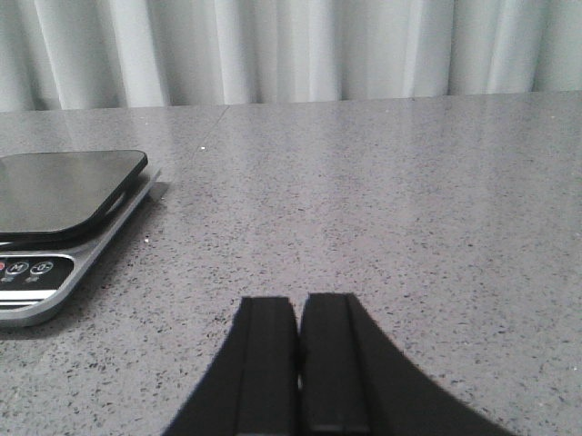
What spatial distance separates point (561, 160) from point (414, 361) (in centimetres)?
30.5

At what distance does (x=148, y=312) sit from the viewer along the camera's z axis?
251 mm

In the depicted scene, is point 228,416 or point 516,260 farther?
point 516,260

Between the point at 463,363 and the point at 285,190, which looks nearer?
the point at 463,363

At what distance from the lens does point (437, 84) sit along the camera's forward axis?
0.66 metres

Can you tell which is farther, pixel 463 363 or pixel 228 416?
pixel 463 363

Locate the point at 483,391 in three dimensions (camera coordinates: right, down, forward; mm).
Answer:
(83, 78, 193)

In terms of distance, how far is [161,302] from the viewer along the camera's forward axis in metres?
0.26

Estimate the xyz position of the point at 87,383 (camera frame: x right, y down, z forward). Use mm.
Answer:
(-92, 81, 208)

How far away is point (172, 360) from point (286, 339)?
5.81 inches

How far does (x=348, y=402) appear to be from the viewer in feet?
0.25

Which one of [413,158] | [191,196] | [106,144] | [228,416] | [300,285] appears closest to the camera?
[228,416]

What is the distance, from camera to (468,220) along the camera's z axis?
1.064 feet

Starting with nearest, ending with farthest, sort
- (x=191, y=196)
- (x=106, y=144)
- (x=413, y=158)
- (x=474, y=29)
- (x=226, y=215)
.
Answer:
(x=226, y=215) < (x=191, y=196) < (x=413, y=158) < (x=106, y=144) < (x=474, y=29)

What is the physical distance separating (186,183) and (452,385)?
0.29 m

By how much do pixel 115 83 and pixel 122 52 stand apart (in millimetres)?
68

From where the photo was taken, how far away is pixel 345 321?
0.319 feet

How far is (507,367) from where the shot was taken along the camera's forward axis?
203 mm

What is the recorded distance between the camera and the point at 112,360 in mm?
221

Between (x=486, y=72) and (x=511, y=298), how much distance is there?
50.6cm

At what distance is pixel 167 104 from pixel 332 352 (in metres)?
0.67

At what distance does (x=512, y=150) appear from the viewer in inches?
17.42

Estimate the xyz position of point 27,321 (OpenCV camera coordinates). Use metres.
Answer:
(-0.135, 0.059, 0.234)
